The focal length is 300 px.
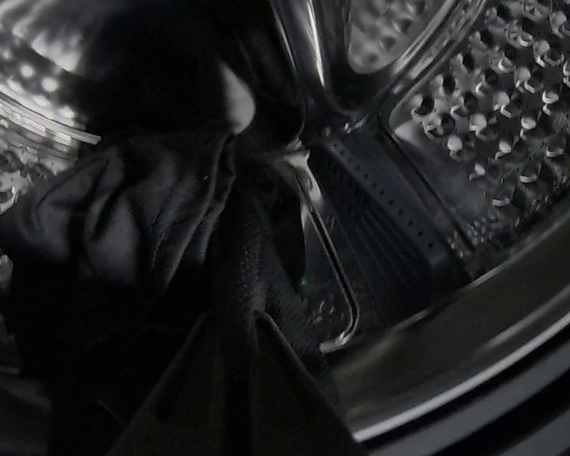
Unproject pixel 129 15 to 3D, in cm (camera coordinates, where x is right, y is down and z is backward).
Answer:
(-9.7, -13.3, -14.2)

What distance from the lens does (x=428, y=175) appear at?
242mm

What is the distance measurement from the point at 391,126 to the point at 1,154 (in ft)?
1.080

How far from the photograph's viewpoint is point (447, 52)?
0.226 metres

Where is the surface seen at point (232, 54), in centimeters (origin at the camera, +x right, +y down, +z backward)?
(-3.5, -12.2, -18.7)

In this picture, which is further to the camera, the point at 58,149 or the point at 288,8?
the point at 58,149

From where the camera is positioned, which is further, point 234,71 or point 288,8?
point 234,71

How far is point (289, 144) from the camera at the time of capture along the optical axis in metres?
0.275

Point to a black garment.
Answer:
[138, 222]

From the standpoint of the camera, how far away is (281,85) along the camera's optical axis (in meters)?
0.218

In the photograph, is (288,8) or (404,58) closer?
(288,8)

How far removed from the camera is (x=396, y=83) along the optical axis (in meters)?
0.260

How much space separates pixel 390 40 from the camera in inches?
9.16

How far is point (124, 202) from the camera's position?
104mm

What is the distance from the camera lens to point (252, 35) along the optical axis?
175 millimetres

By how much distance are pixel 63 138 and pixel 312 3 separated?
225 millimetres

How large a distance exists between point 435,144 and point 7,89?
349mm

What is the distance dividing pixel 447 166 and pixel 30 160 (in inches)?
13.18
